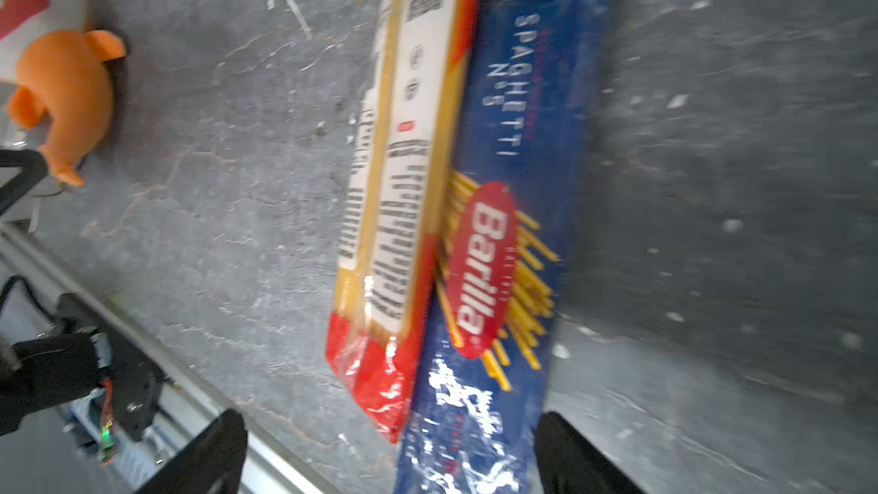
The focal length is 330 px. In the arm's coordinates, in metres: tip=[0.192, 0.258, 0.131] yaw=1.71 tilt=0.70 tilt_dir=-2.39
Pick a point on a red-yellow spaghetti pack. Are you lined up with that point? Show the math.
Red-yellow spaghetti pack: at (401, 168)
Going straight down, the gripper lands at: (460, 353)
Offset right in the image ~ -0.025 m
Offset up in the image ~ 0.088 m
Image right, in the arm's axes = (cos(yaw), sin(yaw)) = (cos(1.71), sin(1.71)) = (-0.139, 0.990)
Image up, in the arm's axes = (-sin(yaw), cos(yaw)) = (-0.990, -0.139)
Move = offset right * image right + offset up * image up = -0.025 * (-0.139, 0.990) + 0.088 * (-0.990, -0.139) = (-0.084, -0.037) m
Target = tip + move = (0.192, 0.258) + (-0.084, -0.037) = (0.108, 0.221) m
Length of the move = sqrt((-0.084)**2 + (-0.037)**2) = 0.092 m
Lined up (within 0.02 m)? 0.092 >= 0.02, so no
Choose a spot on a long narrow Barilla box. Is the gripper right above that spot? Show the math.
Long narrow Barilla box: at (513, 225)
Going straight down, the gripper lands at: (460, 353)
Offset right in the image ~ 0.028 m
Offset up in the image ~ 0.060 m
Image right, in the arm's axes = (cos(yaw), sin(yaw)) = (cos(1.71), sin(1.71)) = (-0.139, 0.990)
Image up, in the arm's axes = (-sin(yaw), cos(yaw)) = (-0.990, -0.139)
Move = offset right * image right + offset up * image up = 0.028 * (-0.139, 0.990) + 0.060 * (-0.990, -0.139) = (-0.063, 0.019) m
Target = tip + move = (0.192, 0.258) + (-0.063, 0.019) = (0.129, 0.277) m
Length of the move = sqrt((-0.063)**2 + 0.019**2) = 0.066 m
Lined up (within 0.02 m)? 0.066 >= 0.02, so no
